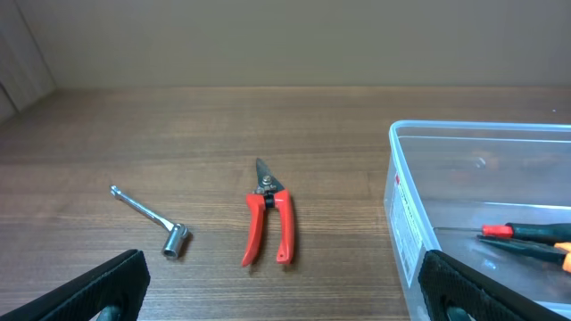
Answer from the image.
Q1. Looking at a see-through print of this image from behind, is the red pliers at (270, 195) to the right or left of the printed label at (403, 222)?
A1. right

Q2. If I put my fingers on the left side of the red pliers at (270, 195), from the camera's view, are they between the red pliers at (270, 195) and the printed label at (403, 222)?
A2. no

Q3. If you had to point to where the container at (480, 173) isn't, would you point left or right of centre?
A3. left

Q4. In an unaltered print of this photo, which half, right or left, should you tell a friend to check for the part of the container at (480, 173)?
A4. right

